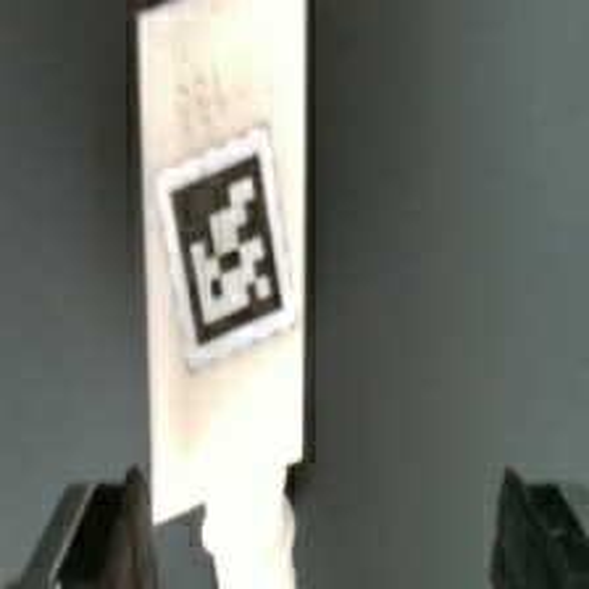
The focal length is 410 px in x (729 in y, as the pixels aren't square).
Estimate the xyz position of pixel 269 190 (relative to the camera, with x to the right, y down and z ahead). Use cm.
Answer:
(-0.6, -1.2, 9.2)

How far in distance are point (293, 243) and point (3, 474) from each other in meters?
0.11

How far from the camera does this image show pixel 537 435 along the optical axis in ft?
0.45

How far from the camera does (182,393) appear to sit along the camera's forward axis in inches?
3.73

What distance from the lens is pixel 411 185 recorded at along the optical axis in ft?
0.41

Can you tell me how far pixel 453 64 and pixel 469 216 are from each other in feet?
0.09

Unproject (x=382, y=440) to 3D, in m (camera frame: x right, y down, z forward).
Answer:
(0.027, 0.027, 0.134)

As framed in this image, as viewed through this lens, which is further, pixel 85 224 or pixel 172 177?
pixel 85 224

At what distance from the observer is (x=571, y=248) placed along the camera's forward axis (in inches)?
5.13

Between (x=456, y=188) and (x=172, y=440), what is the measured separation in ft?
0.30

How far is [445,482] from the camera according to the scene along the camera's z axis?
13.6 centimetres

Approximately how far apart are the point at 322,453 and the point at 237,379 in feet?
0.16

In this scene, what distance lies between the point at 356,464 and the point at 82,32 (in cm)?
11.0

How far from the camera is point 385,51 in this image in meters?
0.12

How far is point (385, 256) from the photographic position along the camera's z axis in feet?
0.42

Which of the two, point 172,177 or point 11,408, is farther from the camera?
point 11,408

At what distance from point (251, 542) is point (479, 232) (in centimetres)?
8.6

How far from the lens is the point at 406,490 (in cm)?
13.6

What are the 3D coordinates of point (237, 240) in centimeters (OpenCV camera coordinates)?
(-1.4, -0.6, 9.2)

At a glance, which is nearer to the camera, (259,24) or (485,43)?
(259,24)

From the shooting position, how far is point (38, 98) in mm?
120
